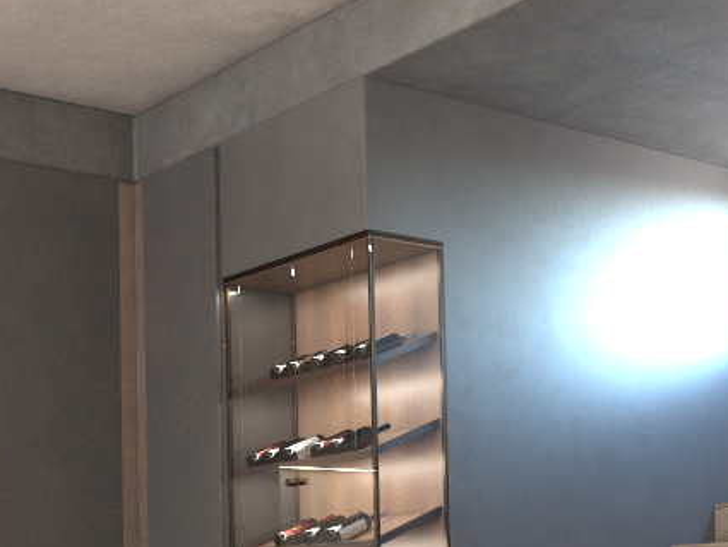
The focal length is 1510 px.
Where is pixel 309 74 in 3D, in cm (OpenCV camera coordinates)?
(-20, -74, 594)

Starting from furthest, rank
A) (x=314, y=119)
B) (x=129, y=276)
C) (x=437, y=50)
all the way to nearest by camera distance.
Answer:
(x=129, y=276), (x=314, y=119), (x=437, y=50)

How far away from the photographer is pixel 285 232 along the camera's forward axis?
5.96 m

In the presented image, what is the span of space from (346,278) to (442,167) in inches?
22.7

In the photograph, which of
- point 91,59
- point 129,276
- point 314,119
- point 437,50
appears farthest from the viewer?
point 129,276

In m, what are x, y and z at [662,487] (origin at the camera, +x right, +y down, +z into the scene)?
(1.24, 0.88, 6.21)

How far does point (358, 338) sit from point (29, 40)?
5.89 feet

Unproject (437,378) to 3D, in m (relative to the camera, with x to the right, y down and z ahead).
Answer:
(0.27, 0.38, 5.60)

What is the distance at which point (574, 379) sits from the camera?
19.7 ft

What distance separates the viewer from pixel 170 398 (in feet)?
21.4

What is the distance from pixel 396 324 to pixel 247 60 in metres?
1.41

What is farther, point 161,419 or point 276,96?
point 161,419

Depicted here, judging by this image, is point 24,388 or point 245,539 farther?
point 24,388

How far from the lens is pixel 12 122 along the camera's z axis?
671 centimetres

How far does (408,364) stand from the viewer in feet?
18.1

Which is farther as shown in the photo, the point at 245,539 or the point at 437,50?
the point at 245,539

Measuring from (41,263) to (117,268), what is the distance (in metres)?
0.35

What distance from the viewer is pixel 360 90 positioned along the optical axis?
5.65m

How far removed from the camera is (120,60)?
6386 millimetres

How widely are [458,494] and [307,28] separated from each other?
1.86 meters

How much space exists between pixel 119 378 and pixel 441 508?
1.87 m

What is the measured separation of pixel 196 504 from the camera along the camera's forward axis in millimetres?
6269

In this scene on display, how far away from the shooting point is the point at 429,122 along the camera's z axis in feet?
19.0
